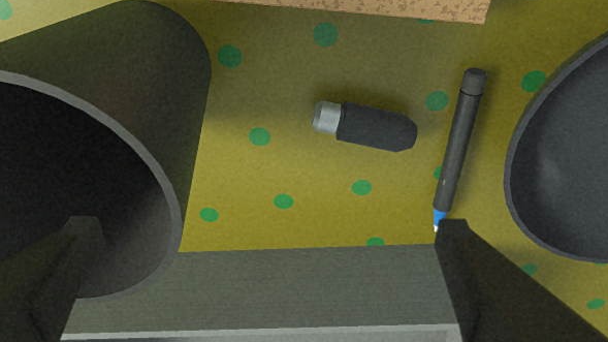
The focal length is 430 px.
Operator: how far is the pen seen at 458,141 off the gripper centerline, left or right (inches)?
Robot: right: 3.2 inches
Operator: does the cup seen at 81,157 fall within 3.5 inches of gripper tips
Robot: nope
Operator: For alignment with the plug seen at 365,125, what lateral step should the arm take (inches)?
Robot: right: 1.3 inches
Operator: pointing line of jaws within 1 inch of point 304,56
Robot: yep
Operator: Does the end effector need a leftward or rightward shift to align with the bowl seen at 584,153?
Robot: right
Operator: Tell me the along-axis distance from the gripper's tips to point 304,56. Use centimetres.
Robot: roughly 13.3 centimetres
